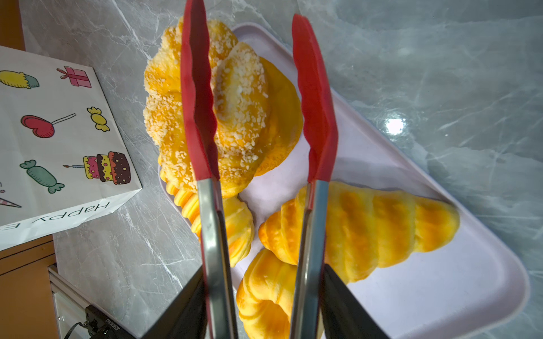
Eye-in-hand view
Question: How far past the fingertips, in the pointing direction, is the croissant at (381,225)?
Answer: Something like 3.7 centimetres.

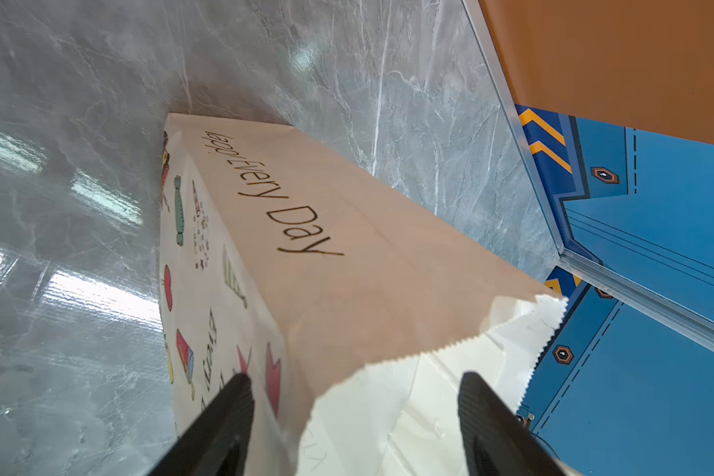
Question: How far past the fingertips, in the pointing direction, is the paper bag at (258,233)?
Answer: Something like 5.0 centimetres.

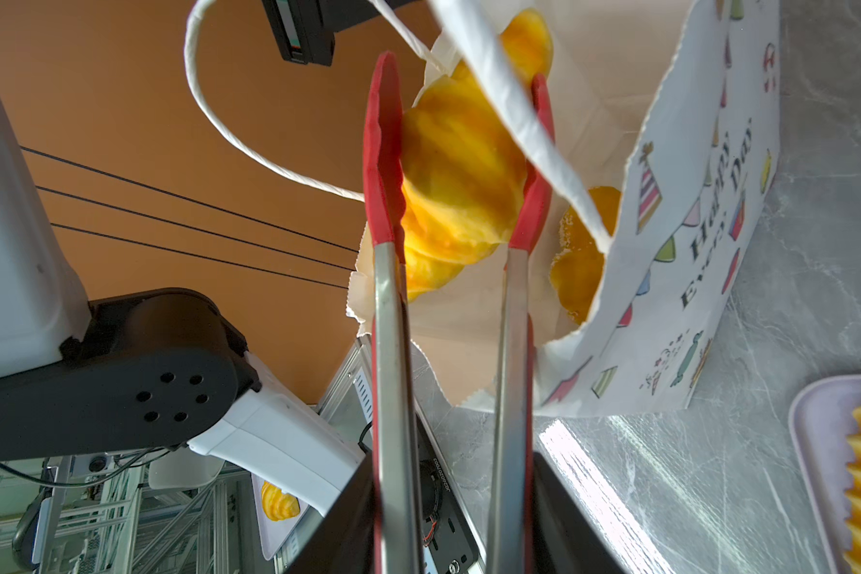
Question: How far past the fingertips, in the pointing direction, is the white paper bag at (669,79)?
Answer: Something like 4.1 centimetres.

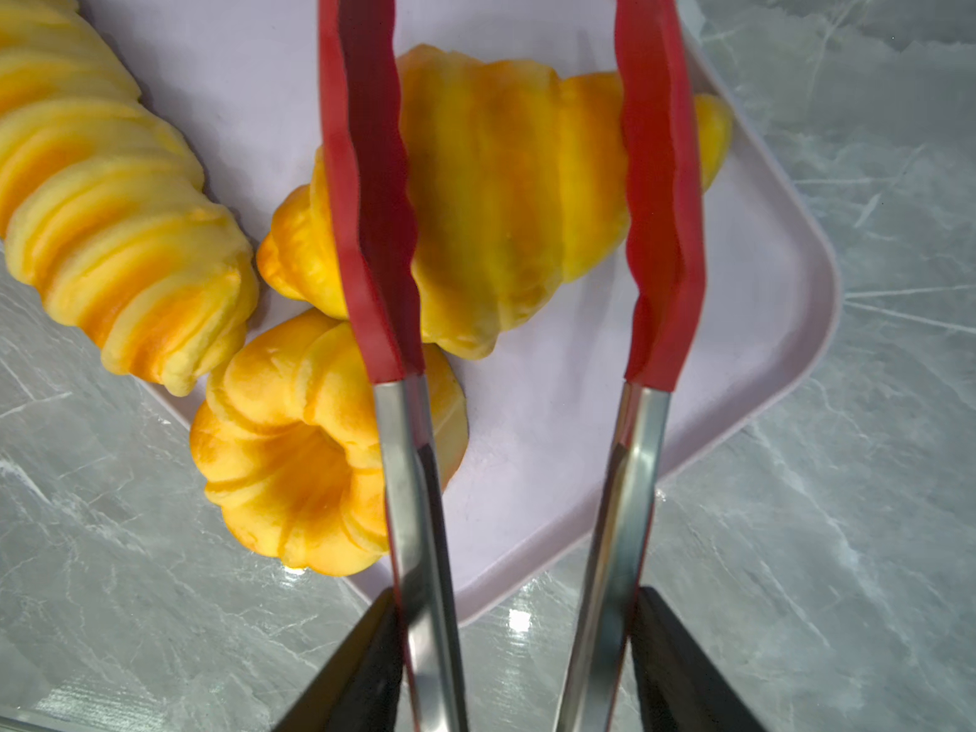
Question: How far past the fingertips, in the pointing direction, is the croissant at (65,168)?
Answer: Something like 7.0 centimetres.

